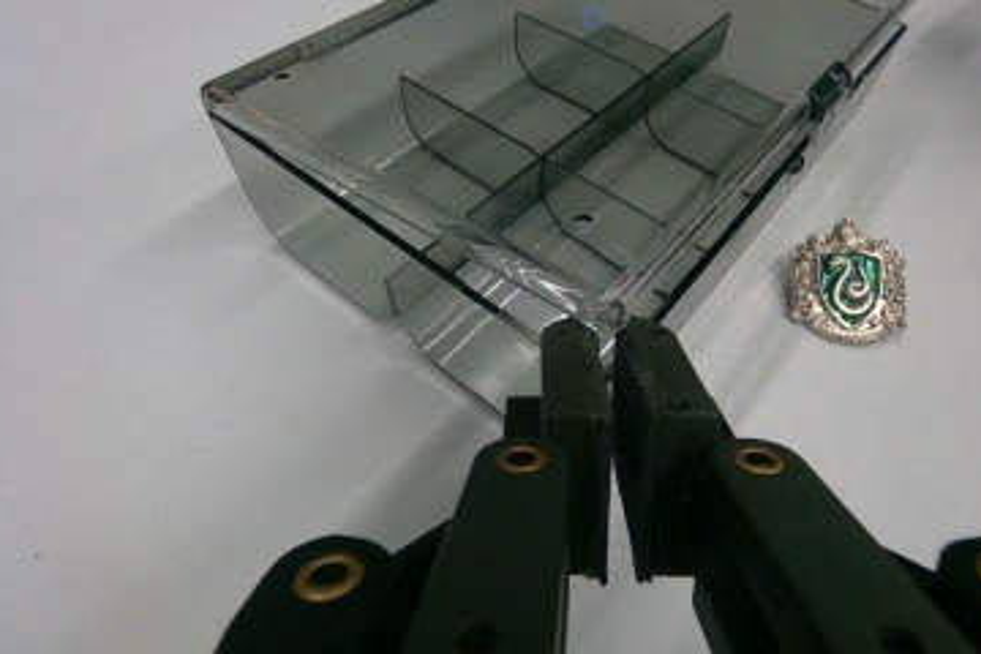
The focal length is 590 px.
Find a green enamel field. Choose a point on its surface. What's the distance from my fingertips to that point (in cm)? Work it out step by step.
Where the fingertips would meet: at (601, 366), depth: about 11.4 cm
Green enamel field: at (851, 279), depth: about 17.7 cm
Ahead = object depth - fingertip depth = 17.7 - 11.4 = 6.3 cm
Right of the fingertips: about 8.1 cm
Down from the fingertips: about -2.2 cm
Distance = sqrt(ahead^2 + right^2 + down^2) = sqrt(6.3^2 + 8.1^2 + (-2.2)^2) = 10.5 cm
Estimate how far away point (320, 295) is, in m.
0.174
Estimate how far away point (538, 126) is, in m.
0.222
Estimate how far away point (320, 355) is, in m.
0.162
